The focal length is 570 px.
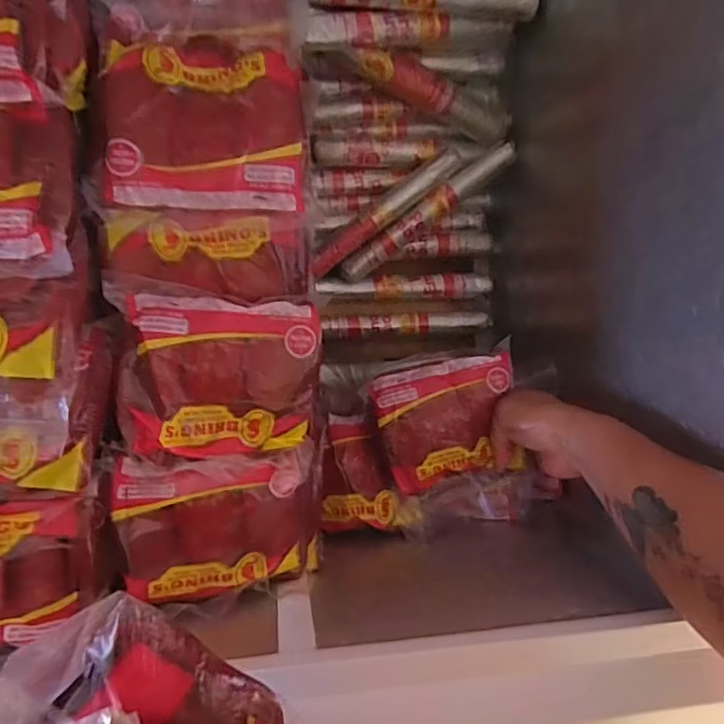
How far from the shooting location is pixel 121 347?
13.91 inches

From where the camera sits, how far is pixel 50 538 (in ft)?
1.048

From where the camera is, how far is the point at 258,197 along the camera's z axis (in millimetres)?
369

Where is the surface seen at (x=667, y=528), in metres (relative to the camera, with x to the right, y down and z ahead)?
(0.167, 0.092, 0.319)

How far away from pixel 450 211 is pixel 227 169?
357 mm

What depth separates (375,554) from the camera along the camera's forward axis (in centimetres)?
47.0

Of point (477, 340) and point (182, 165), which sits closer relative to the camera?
point (182, 165)

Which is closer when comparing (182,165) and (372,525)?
(182,165)

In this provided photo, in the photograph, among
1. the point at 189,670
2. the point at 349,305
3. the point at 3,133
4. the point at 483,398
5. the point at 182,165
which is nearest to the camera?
the point at 189,670

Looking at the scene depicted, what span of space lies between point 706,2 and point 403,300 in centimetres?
38.9

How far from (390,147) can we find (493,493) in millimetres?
393

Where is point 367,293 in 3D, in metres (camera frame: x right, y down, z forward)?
(0.006, -0.081, 0.686)

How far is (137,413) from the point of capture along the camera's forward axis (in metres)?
0.348

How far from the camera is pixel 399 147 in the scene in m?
0.652

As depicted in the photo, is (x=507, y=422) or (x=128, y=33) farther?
(x=507, y=422)

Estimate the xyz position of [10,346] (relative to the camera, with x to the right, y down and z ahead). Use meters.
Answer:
(-0.196, -0.009, 0.309)

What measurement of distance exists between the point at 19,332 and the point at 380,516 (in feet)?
1.044

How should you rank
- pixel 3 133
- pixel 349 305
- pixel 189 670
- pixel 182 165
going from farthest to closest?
pixel 349 305
pixel 182 165
pixel 3 133
pixel 189 670

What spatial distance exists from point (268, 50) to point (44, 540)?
0.333m

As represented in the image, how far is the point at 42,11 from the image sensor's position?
0.305 metres

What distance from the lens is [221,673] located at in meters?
0.225

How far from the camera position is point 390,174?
2.185ft

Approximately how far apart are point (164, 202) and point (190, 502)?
0.190 metres
